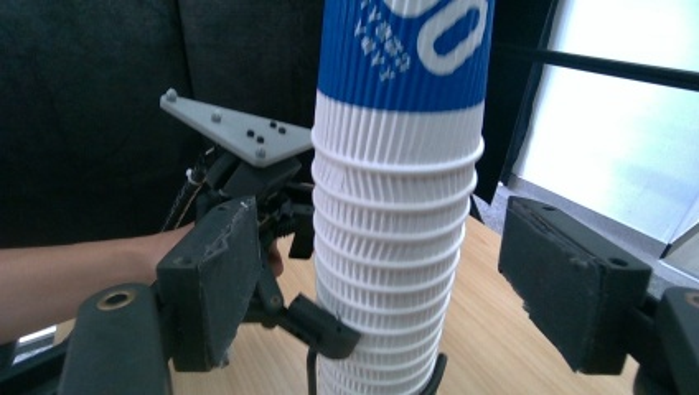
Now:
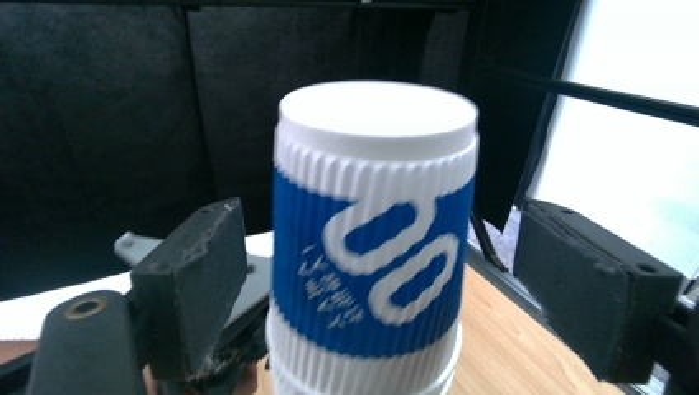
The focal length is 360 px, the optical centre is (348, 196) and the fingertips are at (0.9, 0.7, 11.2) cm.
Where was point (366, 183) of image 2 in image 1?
out of view
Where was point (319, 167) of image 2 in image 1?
out of view
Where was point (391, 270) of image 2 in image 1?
[436, 12]
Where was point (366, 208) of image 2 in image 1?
out of view
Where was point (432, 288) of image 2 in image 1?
[467, 44]
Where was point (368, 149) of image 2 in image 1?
out of view
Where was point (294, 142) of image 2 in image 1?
out of view
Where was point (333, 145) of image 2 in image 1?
out of view
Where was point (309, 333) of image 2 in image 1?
[360, 99]
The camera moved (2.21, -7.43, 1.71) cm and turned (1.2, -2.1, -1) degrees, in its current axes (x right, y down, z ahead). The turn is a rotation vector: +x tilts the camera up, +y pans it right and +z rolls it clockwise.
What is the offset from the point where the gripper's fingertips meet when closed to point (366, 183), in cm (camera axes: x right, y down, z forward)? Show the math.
In image 1: out of view, so can't triangulate
Depth ≈ 9.5 cm
Right of the camera = (x - centre x) * depth / focal length = (366 - 348) * 9.5 / 360 = 0.5 cm
Down from the camera = (y - centre y) * depth / focal length = (183 - 196) * 9.5 / 360 = -0.3 cm
From the fingertips = (right, down, depth) - fingertips = (0.5, -0.3, 9.5) - (0.9, 0.7, 11.2) = (-0.4, -1.0, -1.7) cm
Between the fingers? maybe
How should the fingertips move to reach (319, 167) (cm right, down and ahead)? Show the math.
In image 1: out of view, so can't triangulate
Depth ≈ 9.8 cm
Right of the camera = (x - centre x) * depth / focal length = (319 - 348) * 9.8 / 360 = -0.8 cm
Down from the camera = (y - centre y) * depth / focal length = (167 - 196) * 9.8 / 360 = -0.8 cm
From the fingertips = (right, down, depth) - fingertips = (-0.8, -0.8, 9.8) - (0.9, 0.7, 11.2) = (-1.7, -1.5, -1.4) cm
Between the fingers? no
